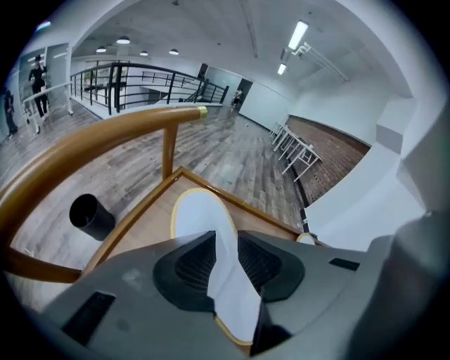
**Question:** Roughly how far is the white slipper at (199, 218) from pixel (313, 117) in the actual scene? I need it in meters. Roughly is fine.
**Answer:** 3.7 m

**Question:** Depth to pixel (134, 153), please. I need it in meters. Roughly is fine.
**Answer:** 1.0 m

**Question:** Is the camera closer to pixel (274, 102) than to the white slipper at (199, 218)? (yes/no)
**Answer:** no

